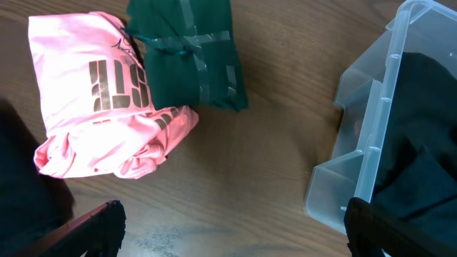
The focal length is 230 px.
- If a printed copy of the photo were rotated by 180 degrees once, where would the container at [421, 31] be, right or left?
- Left.
- Which side of the frame, right or left, is free of the container at [421, 31]?
- Left.
